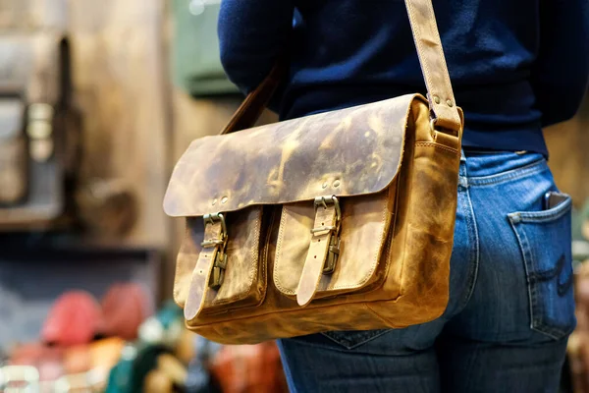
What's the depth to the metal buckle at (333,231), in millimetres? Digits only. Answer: 1362
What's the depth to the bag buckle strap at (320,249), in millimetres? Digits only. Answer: 1360
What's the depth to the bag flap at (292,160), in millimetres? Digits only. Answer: 1435
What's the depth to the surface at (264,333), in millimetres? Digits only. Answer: 1458
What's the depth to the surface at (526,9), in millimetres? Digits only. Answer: 1478
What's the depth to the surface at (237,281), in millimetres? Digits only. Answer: 1439
